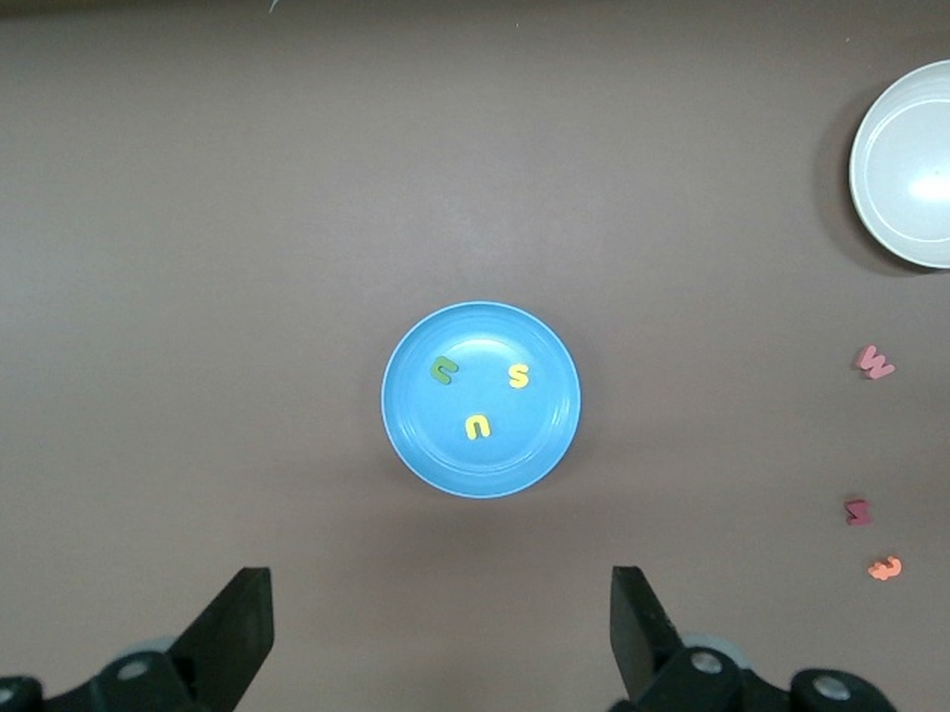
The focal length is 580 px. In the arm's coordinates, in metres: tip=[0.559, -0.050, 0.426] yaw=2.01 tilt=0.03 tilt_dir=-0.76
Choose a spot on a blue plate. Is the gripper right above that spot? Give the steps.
Blue plate: at (480, 381)
Spot straight below the gripper: (480, 382)
Gap right in the image ≈ 0.000 m
Gap up in the image ≈ 0.001 m
Image right, in the arm's axes = (cos(yaw), sin(yaw)) = (cos(2.01), sin(2.01)) = (-0.425, 0.905)
Image up, in the arm's axes = (-sin(yaw), cos(yaw)) = (-0.905, -0.425)
Move = gap right × image right + gap up × image up = 0.000 × (-0.425, 0.905) + 0.001 × (-0.905, -0.425) = (-0.001, 0.000) m
Target = tip + move = (0.559, -0.050) + (-0.001, 0.000) = (0.558, -0.050) m
Length of the move = √((-0.001)² + 0.000²) = 0.001 m
Lined up (within 0.02 m)? 0.001 < 0.02, so yes
